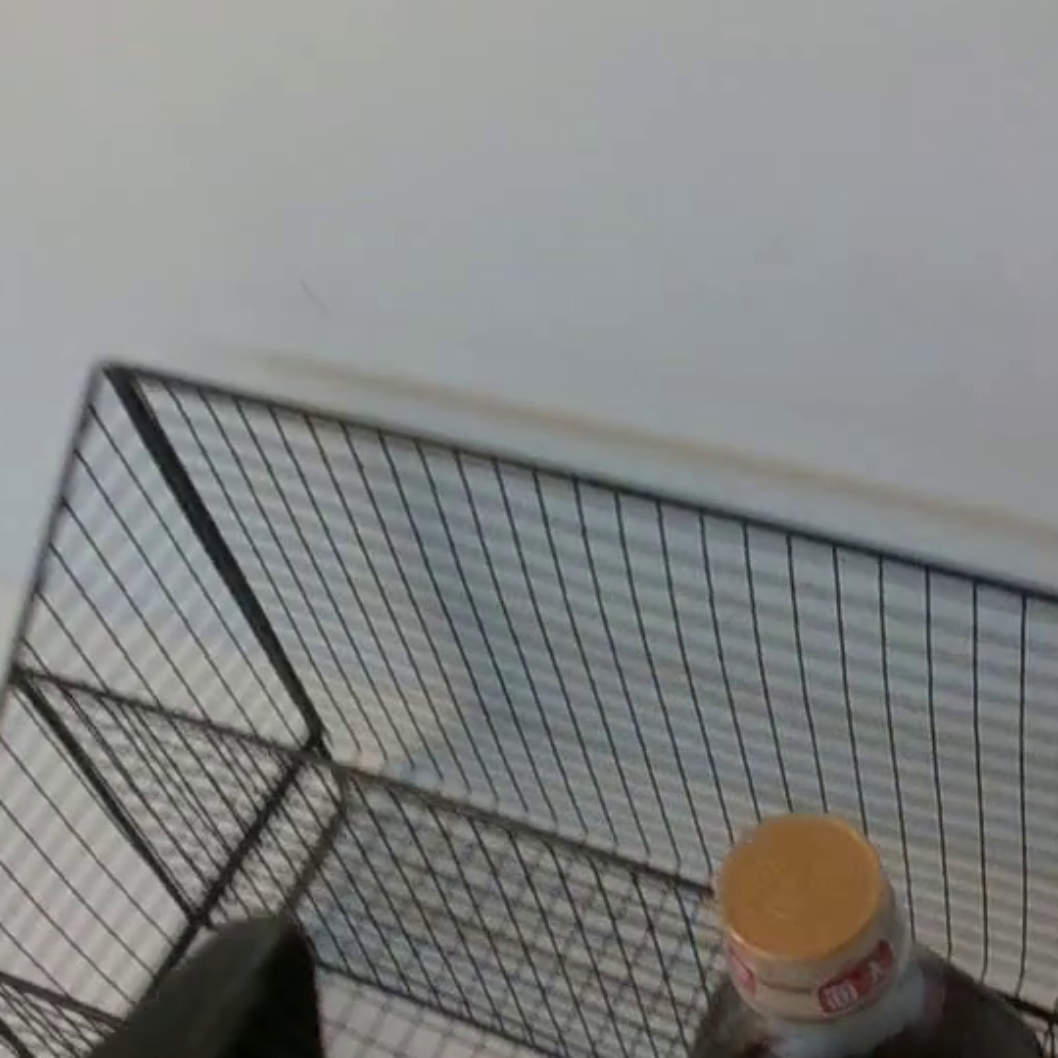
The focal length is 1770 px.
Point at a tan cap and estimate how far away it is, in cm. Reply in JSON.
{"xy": [816, 941], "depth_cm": 36.1}
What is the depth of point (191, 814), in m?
0.771
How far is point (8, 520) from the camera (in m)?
0.814
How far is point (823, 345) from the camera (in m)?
0.498
